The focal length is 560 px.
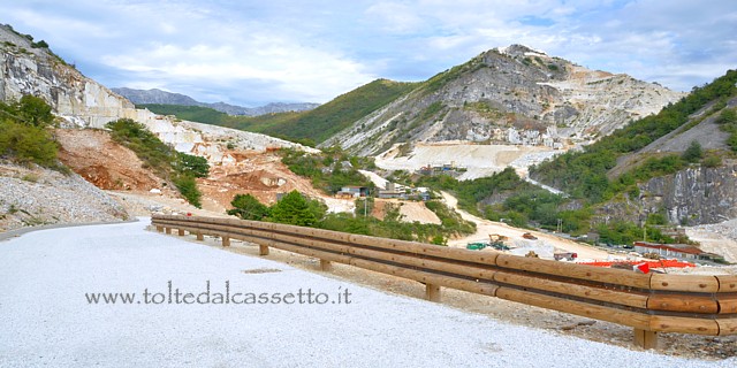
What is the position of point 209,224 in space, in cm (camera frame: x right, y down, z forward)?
(-432, 111, 1514)

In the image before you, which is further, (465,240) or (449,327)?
(465,240)

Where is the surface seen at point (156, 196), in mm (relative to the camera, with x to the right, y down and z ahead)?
(-14817, 843, 38969)

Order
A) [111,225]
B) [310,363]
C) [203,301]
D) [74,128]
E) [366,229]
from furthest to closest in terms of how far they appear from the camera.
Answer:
1. [74,128]
2. [366,229]
3. [111,225]
4. [203,301]
5. [310,363]

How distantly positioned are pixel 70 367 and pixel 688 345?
18.0ft

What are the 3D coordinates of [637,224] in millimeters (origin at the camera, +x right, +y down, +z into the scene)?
(35669, 5423, 74125)

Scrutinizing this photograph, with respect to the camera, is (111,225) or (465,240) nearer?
(111,225)

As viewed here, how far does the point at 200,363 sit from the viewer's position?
467cm

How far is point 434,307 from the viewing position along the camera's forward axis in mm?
6883

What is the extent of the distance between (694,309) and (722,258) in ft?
192

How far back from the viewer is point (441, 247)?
24.5ft

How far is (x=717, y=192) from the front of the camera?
7538 cm

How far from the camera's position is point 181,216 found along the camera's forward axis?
17219 mm

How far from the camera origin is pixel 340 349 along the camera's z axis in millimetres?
5074

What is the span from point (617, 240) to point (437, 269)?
220 ft

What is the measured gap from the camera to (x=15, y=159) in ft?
88.2

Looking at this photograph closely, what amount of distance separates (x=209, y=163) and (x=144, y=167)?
21042 mm

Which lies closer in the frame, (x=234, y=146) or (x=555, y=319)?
(x=555, y=319)

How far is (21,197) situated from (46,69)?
48.3 metres

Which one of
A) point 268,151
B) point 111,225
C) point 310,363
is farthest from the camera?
point 268,151

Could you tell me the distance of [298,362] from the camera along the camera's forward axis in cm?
469

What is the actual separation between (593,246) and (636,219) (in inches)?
674

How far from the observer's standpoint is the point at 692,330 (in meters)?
4.86
